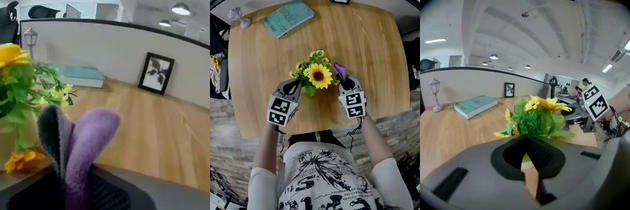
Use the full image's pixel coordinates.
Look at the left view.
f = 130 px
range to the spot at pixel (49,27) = 0.546 m
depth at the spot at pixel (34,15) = 0.896 m
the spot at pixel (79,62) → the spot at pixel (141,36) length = 0.303 m
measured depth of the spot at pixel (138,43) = 0.508 m
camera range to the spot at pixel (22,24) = 0.563 m
